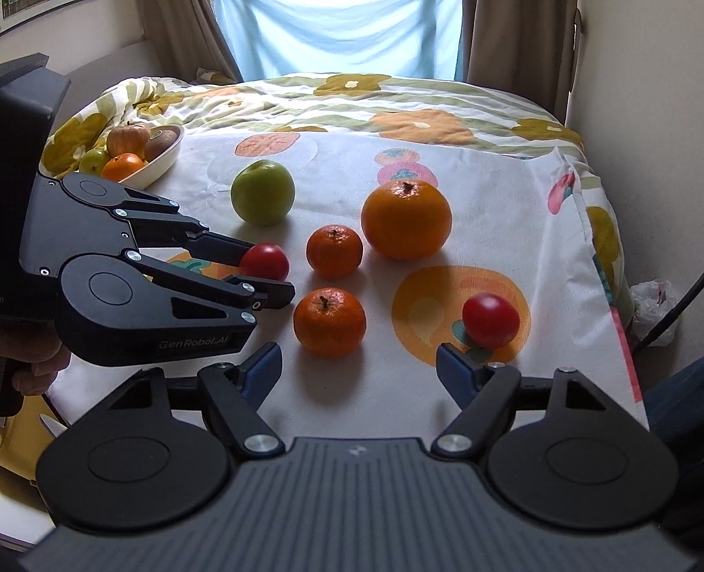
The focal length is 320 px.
Query: How far is point column 515, row 343 from me, looking through this camera?
(A) 176 mm
(B) 372 mm
(C) 83 mm
(D) 40 mm
Result: A
Query: How far is point column 244, row 158 from me, looking through this camera?
(A) 360 mm
(B) 179 mm
(C) 254 mm
(D) 127 mm
Result: A
Query: How far is point column 137, row 37 from me, looking through this camera?
(A) 455 mm
(B) 1189 mm
(C) 736 mm
Result: B
Query: How far is point column 589, row 145 from me, looking through this camera?
(A) 169 mm
(B) 521 mm
(C) 296 mm
(D) 914 mm
Result: D
Query: How far is point column 413, row 529 from me, looking through this camera?
(A) 134 mm
(B) 36 mm
(C) 70 mm
(D) 258 mm
Result: B
